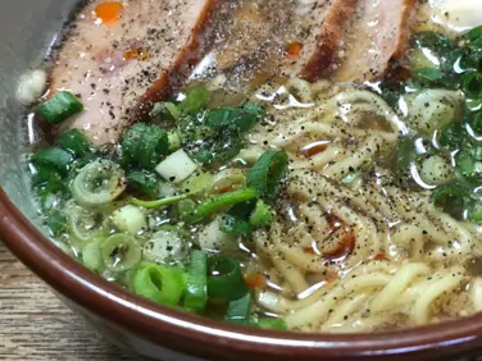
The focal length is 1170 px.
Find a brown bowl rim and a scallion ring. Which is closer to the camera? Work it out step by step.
Brown bowl rim: at (358, 343), depth ≈ 22.0 cm
Scallion ring: at (98, 183), depth ≈ 27.9 cm
Comparison: 22.0 < 27.9
Closer to the camera: brown bowl rim
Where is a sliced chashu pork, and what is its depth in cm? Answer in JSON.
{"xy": [145, 27], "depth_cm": 31.6}
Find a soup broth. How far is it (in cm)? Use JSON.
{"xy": [342, 114], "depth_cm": 29.8}
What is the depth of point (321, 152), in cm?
29.0
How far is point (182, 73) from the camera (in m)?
0.306
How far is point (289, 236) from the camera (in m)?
0.272
